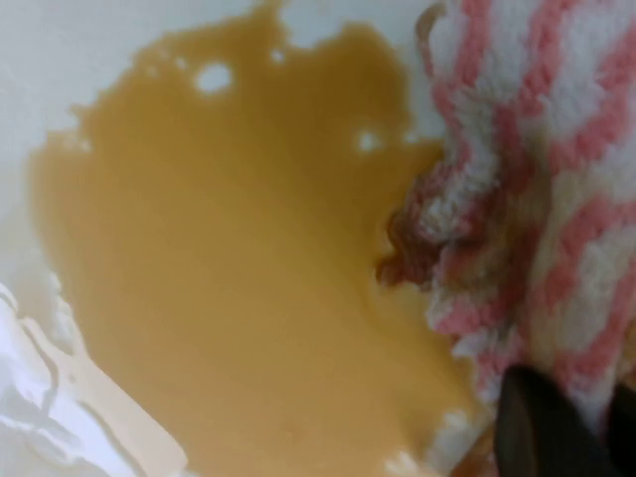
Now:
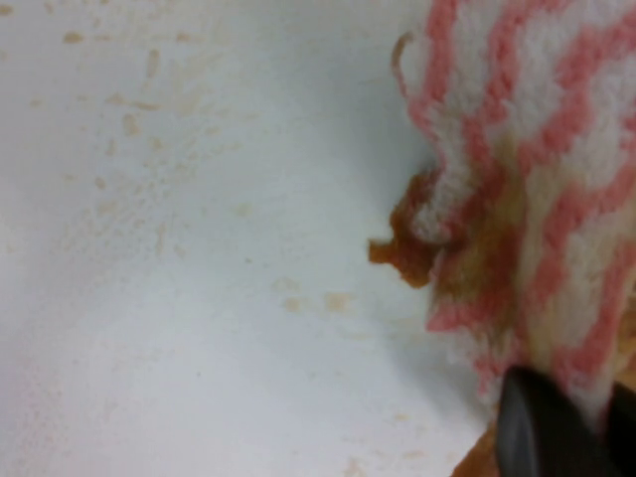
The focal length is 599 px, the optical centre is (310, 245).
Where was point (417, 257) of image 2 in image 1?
moved
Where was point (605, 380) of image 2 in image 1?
moved
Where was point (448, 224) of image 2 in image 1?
moved
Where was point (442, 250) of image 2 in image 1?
moved
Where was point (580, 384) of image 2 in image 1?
on the gripper
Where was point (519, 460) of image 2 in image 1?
on the gripper
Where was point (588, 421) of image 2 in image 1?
on the gripper
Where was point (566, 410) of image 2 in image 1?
on the gripper
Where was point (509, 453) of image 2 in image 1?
on the gripper
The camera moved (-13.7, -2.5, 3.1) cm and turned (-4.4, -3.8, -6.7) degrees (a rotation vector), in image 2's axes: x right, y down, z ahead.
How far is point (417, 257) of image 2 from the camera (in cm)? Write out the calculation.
In image 1: it moved, so can't triangulate
Depth by eye ≈ 13.8 cm
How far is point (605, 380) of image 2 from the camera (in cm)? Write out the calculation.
In image 1: it moved, so can't triangulate
Depth by eye ≈ 10.3 cm
